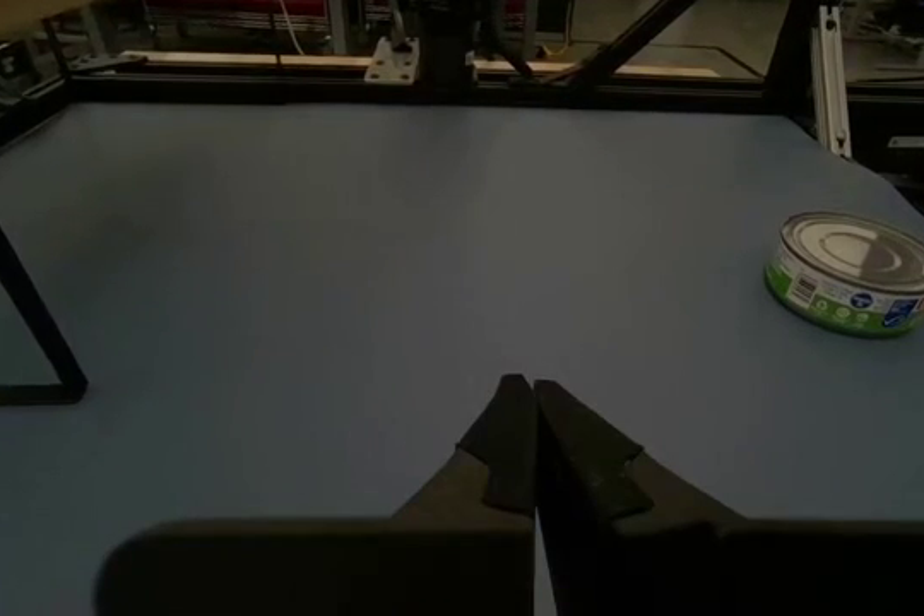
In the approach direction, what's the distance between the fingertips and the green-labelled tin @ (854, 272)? 0.185 m
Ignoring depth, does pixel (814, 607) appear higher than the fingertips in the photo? no
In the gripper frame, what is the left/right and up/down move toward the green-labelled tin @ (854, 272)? right by 0.182 m / down by 0.024 m
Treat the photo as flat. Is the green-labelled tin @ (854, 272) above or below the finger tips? above
